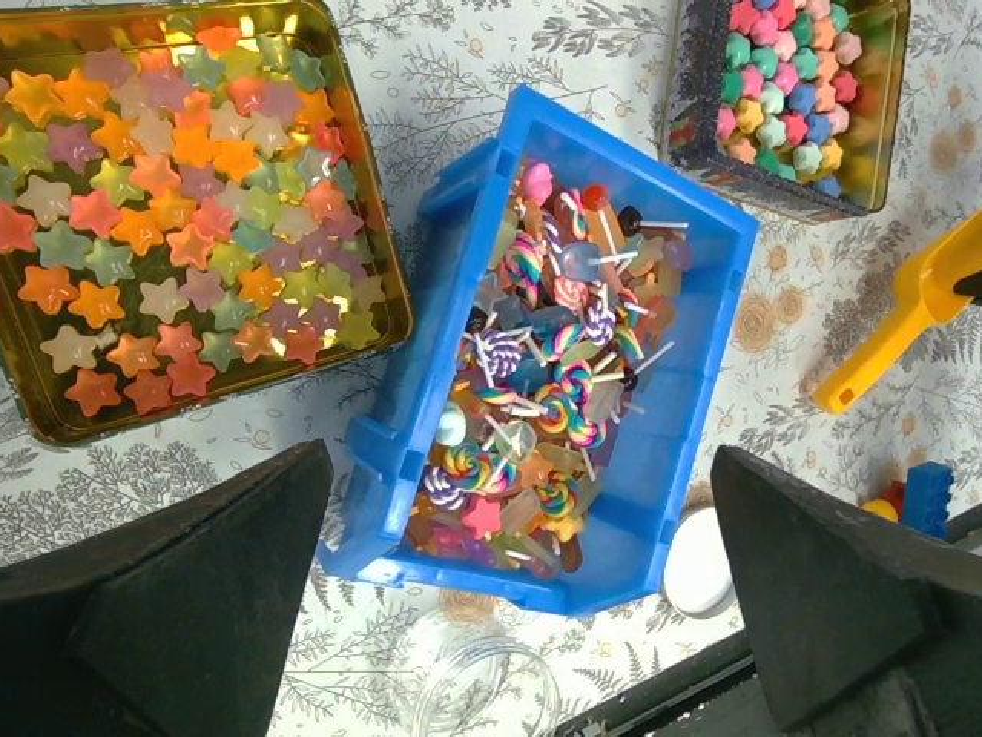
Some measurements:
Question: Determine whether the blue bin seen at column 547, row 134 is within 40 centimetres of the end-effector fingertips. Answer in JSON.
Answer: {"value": true}

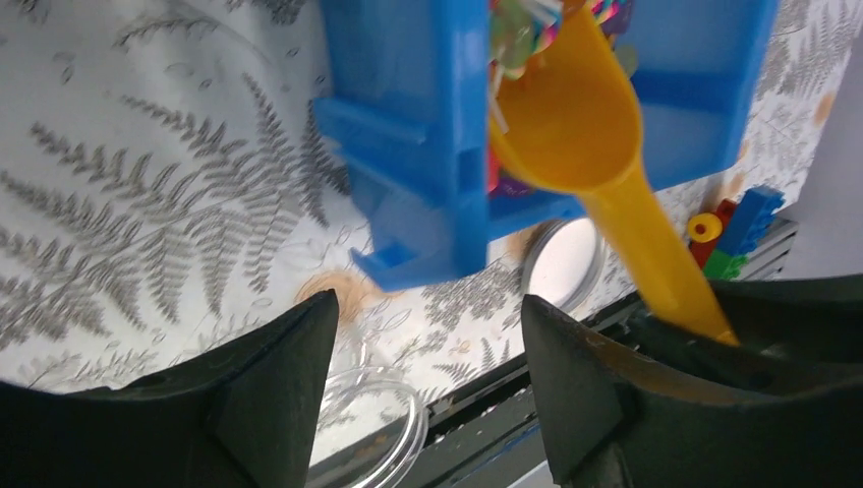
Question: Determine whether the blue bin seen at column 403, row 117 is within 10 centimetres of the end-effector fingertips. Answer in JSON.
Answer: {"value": true}

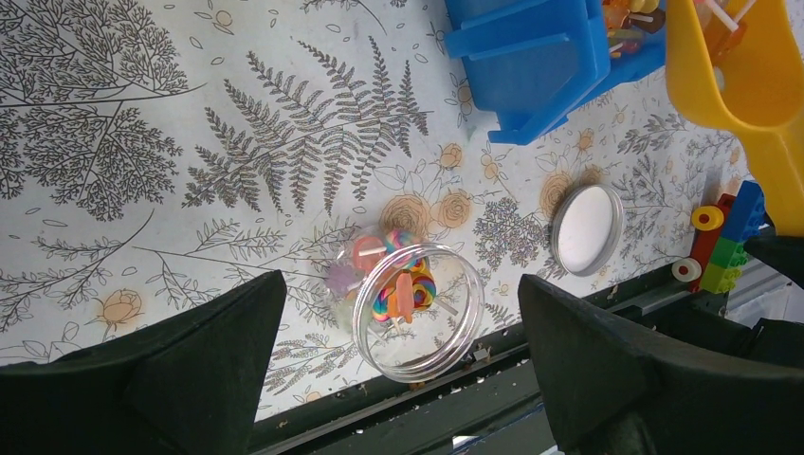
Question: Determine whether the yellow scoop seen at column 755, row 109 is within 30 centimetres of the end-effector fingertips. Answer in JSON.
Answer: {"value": true}

